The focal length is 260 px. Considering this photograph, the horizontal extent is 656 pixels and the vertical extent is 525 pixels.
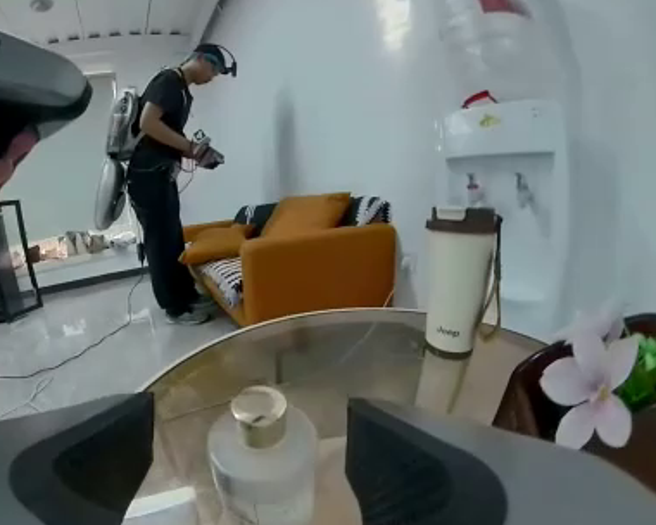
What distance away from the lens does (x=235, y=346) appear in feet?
1.233

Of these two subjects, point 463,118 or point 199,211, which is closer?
point 463,118

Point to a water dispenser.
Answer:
(494, 135)

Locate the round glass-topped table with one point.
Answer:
(297, 347)

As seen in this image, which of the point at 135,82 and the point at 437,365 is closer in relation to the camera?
the point at 437,365

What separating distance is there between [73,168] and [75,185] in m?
0.205

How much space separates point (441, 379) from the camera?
308 mm

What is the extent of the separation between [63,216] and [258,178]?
2.314 metres

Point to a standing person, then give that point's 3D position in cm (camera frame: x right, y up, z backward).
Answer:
(164, 177), at (-86.6, 49.0, -120.0)

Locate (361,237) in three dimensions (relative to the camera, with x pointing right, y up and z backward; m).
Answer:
(0.132, 0.097, -1.037)

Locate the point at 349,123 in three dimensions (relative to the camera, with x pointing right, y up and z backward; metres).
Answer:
(0.127, 0.665, -1.210)

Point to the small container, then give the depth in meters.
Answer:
(263, 465), 0.111 meters

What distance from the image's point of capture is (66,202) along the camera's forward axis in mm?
1902

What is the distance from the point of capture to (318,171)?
4.766ft

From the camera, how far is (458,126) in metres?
0.573

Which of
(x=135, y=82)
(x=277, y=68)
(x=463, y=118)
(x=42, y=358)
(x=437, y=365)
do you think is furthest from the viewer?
(x=135, y=82)

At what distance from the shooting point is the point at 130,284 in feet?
7.125

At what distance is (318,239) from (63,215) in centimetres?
302.5

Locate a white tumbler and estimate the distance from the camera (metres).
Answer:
(453, 287), 0.311 metres

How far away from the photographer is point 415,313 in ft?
1.598

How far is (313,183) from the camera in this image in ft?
4.963

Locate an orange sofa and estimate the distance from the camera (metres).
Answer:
[297,256], 0.862 metres

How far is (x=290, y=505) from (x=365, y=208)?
3.748 feet
